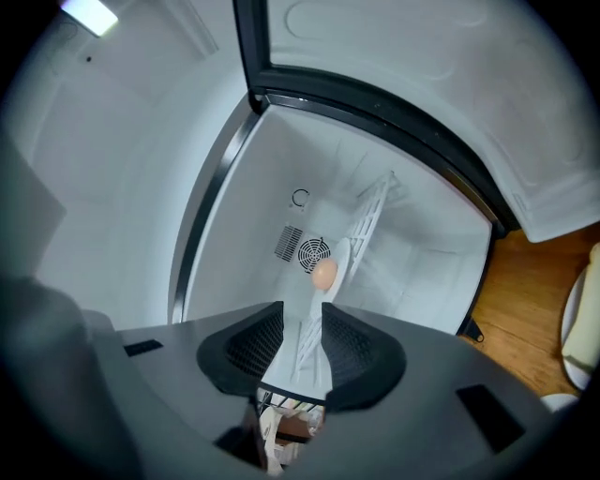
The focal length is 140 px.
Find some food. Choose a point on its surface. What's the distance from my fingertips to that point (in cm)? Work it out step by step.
Where the fingertips would meet: pixel (291, 302), depth: about 10.7 cm
Food: pixel (323, 275), depth: about 22.5 cm
Forward = object depth - fingertip depth = 22.5 - 10.7 = 11.8 cm
Right of the fingertips: about 4.5 cm
Down from the fingertips: about 1.1 cm
Straight-line distance = sqrt(forward^2 + right^2 + down^2) = sqrt(11.8^2 + 4.5^2 + 1.1^2) = 12.7 cm
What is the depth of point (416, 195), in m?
0.193
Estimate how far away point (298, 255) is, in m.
0.351
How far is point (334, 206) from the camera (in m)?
0.351
